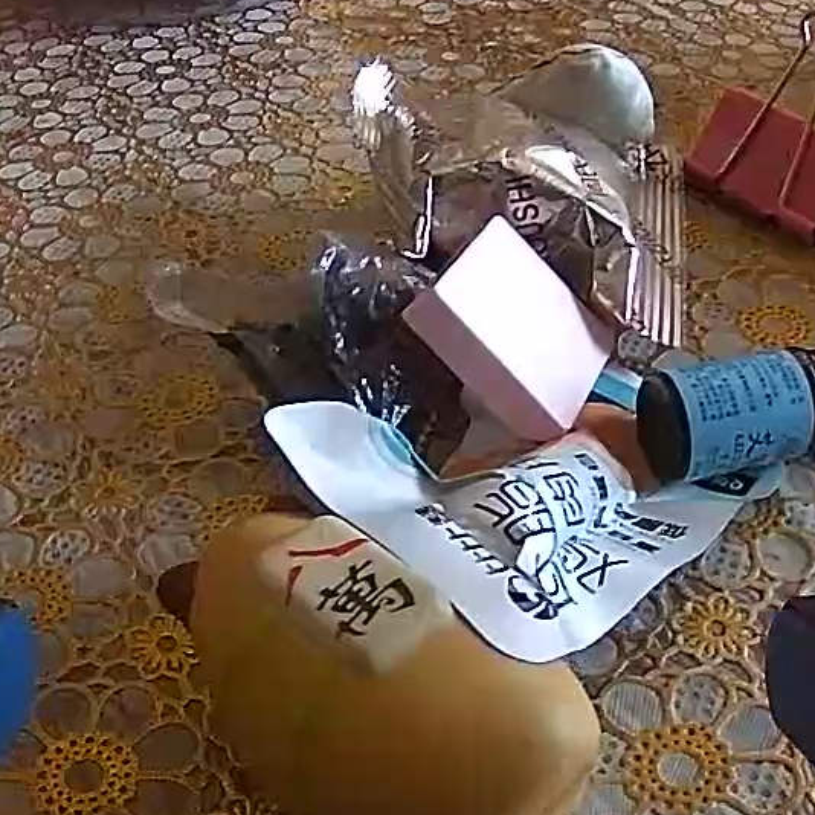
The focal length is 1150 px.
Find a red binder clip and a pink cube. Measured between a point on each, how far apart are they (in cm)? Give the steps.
Red binder clip: at (783, 151), depth ~ 32.3 cm
Pink cube: at (516, 345), depth ~ 23.9 cm
Difference in the image plane ~ 10.5 cm
Depth difference = 32.3 - 23.9 = 8.4 cm
Straight-line distance = sqrt(difference in the image plane**2 + depth difference**2) = sqrt(10.5**2 + 8.4**2) = 13.4 cm
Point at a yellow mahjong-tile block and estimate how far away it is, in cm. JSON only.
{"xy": [402, 739], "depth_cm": 15.4}
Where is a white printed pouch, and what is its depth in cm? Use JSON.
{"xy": [539, 541], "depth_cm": 19.0}
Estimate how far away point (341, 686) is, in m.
0.158
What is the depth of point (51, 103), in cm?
40.5
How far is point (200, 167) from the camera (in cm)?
36.4
